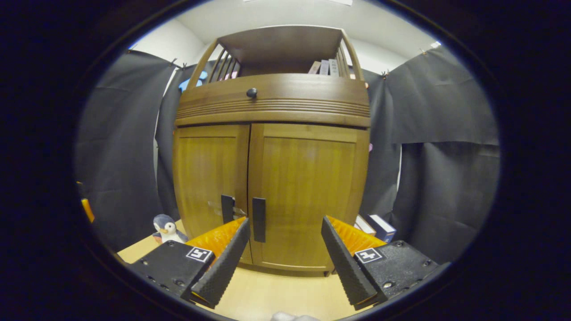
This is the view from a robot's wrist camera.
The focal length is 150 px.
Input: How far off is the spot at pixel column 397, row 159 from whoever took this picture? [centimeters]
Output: 79.4 centimeters
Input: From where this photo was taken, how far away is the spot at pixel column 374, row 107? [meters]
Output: 0.765 meters
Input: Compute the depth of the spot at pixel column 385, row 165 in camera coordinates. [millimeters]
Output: 803 millimeters
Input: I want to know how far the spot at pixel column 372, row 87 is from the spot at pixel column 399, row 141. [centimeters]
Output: 48.3 centimeters
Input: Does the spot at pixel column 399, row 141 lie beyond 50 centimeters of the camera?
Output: yep
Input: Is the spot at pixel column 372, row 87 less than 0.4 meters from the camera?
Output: nope
